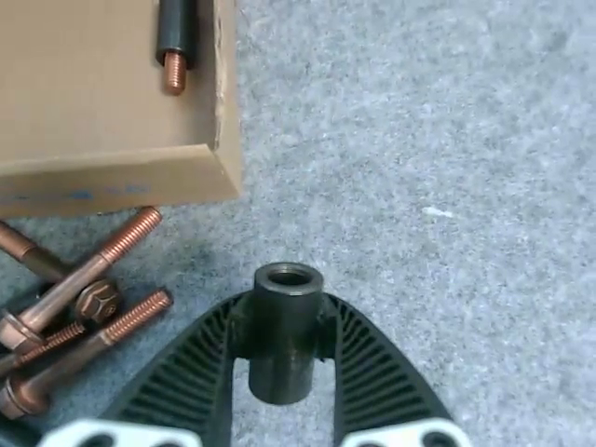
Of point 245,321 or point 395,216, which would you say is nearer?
point 245,321

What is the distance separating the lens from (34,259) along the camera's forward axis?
18.3cm

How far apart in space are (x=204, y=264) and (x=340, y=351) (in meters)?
0.10

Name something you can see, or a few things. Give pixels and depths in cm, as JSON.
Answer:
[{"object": "sleeve", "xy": [284, 335], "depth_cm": 11.2}]

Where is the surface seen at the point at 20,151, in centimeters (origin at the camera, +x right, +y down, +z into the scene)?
(-13.9, -3.5, 20.3)

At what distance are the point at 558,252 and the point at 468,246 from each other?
37 millimetres

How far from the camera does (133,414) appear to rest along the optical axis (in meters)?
0.08

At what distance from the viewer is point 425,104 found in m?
0.20

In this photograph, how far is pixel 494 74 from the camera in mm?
199

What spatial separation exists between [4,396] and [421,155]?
0.653 ft

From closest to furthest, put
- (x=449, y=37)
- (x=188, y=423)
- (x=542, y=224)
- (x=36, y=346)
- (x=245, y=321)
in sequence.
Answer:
(x=188, y=423) < (x=245, y=321) < (x=36, y=346) < (x=542, y=224) < (x=449, y=37)

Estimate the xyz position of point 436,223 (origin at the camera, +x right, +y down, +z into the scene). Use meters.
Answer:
(0.056, 0.000, 0.185)

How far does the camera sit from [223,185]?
0.17 metres

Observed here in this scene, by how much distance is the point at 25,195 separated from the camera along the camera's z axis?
16.3 centimetres

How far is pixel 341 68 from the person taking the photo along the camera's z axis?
20.6cm

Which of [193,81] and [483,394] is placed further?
[193,81]

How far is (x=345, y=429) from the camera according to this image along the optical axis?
7.9 centimetres

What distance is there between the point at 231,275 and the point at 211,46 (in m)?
0.11
